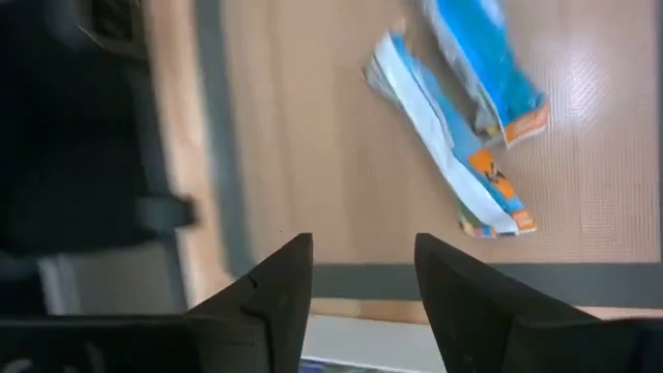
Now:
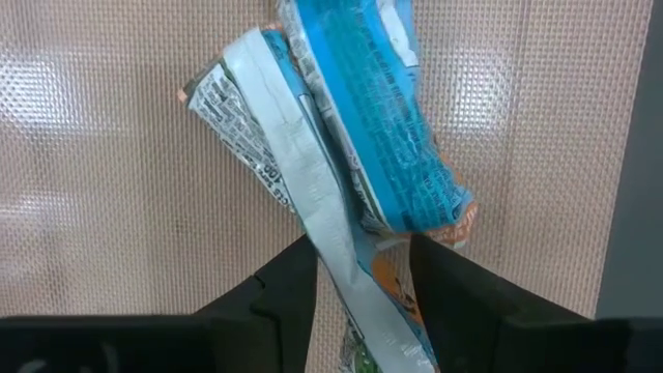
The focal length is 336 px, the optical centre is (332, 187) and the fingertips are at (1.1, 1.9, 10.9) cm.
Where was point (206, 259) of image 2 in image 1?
[377, 169]
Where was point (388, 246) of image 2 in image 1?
[494, 141]
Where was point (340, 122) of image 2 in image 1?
[465, 59]
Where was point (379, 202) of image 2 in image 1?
[493, 101]
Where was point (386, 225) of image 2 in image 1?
[497, 118]
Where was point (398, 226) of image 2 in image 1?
[504, 118]
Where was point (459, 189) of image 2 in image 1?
[538, 90]
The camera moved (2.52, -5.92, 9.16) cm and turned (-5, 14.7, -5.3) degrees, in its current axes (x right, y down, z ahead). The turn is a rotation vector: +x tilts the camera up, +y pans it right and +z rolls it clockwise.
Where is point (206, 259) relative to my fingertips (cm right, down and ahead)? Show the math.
In image 1: (377, 169)
Lens distortion: small
Corrected for the turn = (377, 169) rotated by (5, -14.7, 5.3) degrees = (293, 140)
Disparity in y = 140 - 259 = -119 px
Pixels from centre = 140 - 187 = -47 px
Depth = (focal length × move down - pixels from centre × move ahead) / disparity = (336 × (-5.92) - (-47) × 9.16) / (-119) = (-1989.12 - (-430.52)) / (-119) = -1558.6 / (-119) = 13.1 cm
Right of the camera = (x - centre x) × depth / focal length = (206 - 332) × 13.1 / 336 = -4.9 cm
Down from the camera = (y - centre y) × depth / focal length = (259 - 187) × 13.1 / 336 = 2.8 cm
From the fingertips = (right, down, depth) - fingertips = (-4.9, 2.8, 13.1) - (1.1, 1.9, 10.9) = (-6.0, 0.9, 2.2) cm
Would the fingertips close on that exact spot? no
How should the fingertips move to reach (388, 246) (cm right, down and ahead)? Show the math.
In image 1: (494, 141)
Lens distortion: small
Corrected for the turn = (494, 141) rotated by (5, -14.7, 5.3) degrees = (404, 126)
Disparity in y = 126 - 246 = -120 px
Pixels from centre = 126 - 187 = -61 px
Depth = (focal length × move down - pixels from centre × move ahead) / disparity = (336 × (-5.92) - (-61) × 9.16) / (-120) = (-1989.12 - (-558.76)) / (-120) = -1430.36 / (-120) = 11.9 cm
Right of the camera = (x - centre x) × depth / focal length = (388 - 332) × 11.9 / 336 = 2.0 cm
Down from the camera = (y - centre y) × depth / focal length = (246 - 187) × 11.9 / 336 = 2.1 cm
From the fingertips = (right, down, depth) - fingertips = (2.0, 2.1, 11.9) - (1.1, 1.9, 10.9) = (0.9, 0.2, 1.0) cm
Would the fingertips close on that exact spot? maybe
